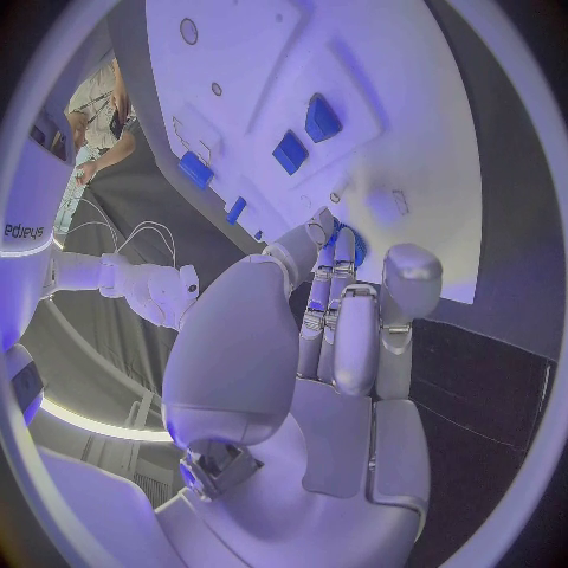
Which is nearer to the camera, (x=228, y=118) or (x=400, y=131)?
(x=400, y=131)

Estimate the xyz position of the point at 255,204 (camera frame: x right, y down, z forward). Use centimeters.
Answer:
(-5.2, -10.8, 25.1)

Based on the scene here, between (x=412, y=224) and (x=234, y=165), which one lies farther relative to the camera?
(x=234, y=165)

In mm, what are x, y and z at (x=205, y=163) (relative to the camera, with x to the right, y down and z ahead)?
(-138, -165, 224)

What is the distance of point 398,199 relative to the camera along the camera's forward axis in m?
0.101

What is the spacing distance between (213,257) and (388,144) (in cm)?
120.3

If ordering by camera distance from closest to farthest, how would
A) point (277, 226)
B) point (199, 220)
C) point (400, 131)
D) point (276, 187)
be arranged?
point (400, 131) < point (276, 187) < point (277, 226) < point (199, 220)

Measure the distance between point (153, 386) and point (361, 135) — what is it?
1.651 meters

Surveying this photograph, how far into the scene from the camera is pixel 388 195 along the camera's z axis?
0.105 metres

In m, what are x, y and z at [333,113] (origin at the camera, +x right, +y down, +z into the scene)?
(0.029, -0.086, 0.076)

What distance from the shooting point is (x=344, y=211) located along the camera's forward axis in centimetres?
14.7

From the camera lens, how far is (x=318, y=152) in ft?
0.348

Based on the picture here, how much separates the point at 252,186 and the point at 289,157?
123 mm

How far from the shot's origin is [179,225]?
1.061 meters

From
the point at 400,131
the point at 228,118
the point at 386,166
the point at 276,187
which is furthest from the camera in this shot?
the point at 276,187

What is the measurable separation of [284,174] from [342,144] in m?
0.077

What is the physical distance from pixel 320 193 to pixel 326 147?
51 millimetres

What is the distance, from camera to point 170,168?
0.451 m

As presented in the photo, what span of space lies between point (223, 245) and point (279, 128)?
110.8cm

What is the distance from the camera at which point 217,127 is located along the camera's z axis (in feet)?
0.479

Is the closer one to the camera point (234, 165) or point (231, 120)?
point (231, 120)

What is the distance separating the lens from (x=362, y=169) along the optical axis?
4.05 inches

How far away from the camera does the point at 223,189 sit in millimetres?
279
